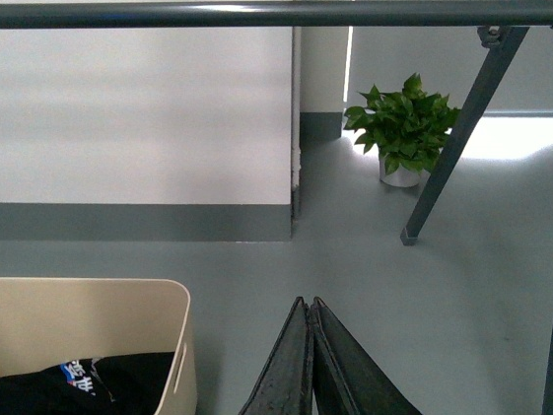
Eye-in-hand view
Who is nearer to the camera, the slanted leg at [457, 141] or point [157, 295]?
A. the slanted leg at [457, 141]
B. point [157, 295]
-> B
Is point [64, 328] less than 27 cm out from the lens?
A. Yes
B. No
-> B
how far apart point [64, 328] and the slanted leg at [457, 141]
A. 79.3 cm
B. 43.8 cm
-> A
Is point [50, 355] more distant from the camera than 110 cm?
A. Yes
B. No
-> B
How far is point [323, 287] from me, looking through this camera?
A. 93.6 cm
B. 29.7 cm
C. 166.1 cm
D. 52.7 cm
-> A
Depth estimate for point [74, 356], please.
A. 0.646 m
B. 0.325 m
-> A
